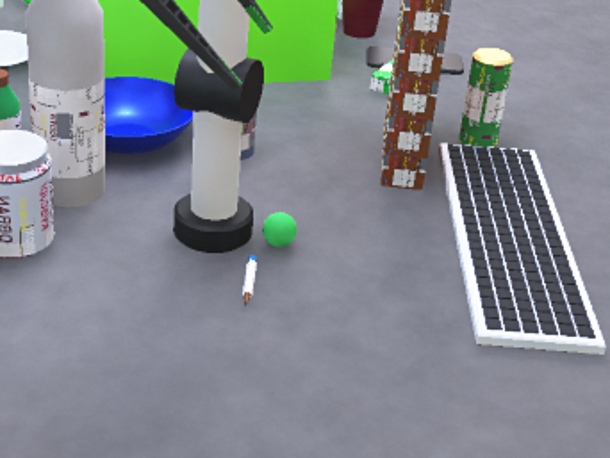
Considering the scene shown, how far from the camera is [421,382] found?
3.529ft

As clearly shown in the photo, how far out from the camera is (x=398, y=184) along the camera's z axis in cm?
140.4

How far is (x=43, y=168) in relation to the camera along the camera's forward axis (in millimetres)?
1164

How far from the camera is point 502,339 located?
1129 millimetres

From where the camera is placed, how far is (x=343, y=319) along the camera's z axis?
3.779 feet

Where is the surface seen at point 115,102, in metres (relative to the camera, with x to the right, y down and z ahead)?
(-0.267, -0.178, 1.506)

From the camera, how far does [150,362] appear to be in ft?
3.49

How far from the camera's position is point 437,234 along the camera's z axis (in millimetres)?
1316

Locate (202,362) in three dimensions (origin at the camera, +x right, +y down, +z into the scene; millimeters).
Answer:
(-101, 132, 1071)

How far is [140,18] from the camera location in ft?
5.08

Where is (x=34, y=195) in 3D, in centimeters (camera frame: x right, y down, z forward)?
(-29.3, -3.7, 116.3)

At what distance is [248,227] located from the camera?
4.096 feet
